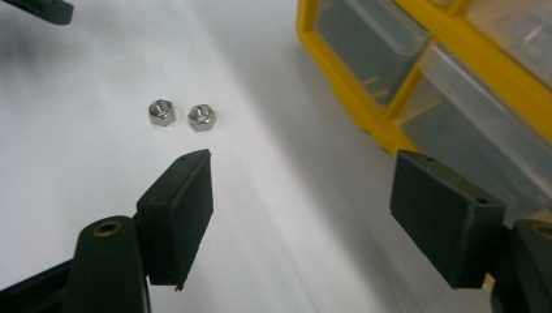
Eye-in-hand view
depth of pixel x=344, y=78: 253 mm.
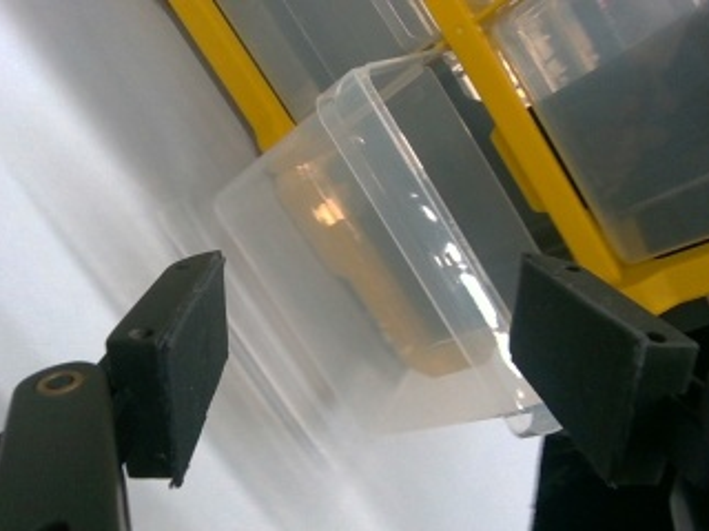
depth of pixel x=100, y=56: 197 mm.
